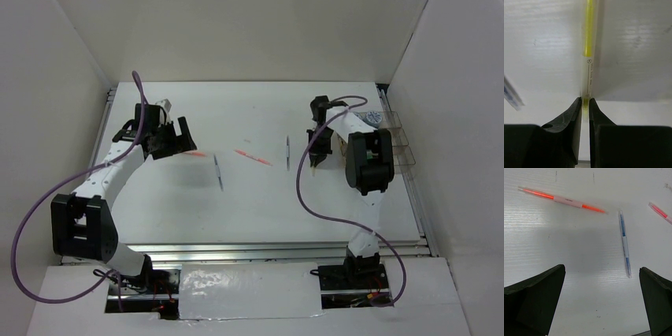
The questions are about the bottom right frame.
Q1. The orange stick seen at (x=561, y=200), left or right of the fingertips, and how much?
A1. Maybe 2.8 inches left.

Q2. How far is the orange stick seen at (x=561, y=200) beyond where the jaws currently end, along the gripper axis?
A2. I'd say 5.3 inches.

